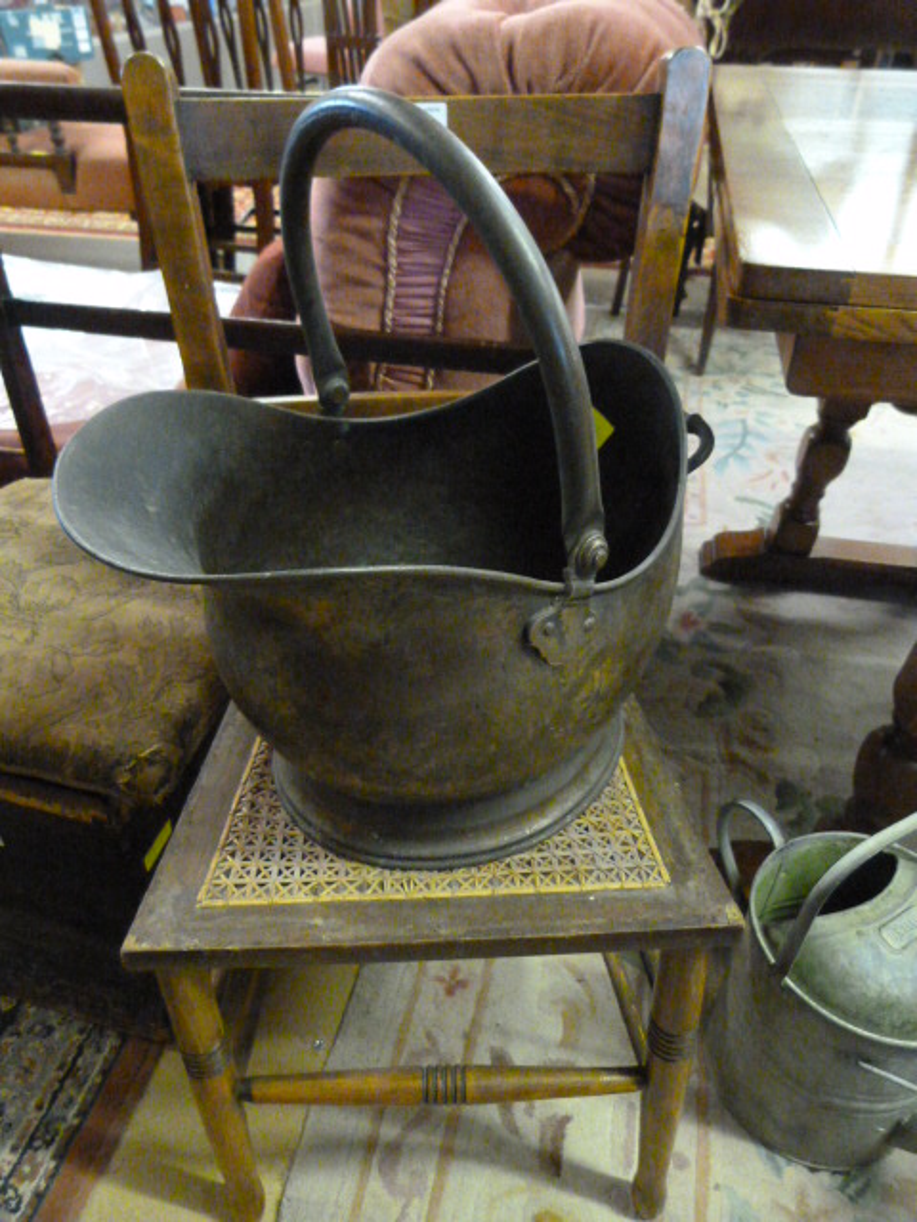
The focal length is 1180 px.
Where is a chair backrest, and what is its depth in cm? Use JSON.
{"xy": [491, 134], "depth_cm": 90.6}
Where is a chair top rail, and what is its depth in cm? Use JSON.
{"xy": [474, 121], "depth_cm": 90.2}
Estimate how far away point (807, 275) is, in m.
0.791
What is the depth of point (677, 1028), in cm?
82.2
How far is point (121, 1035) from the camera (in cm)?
109.2
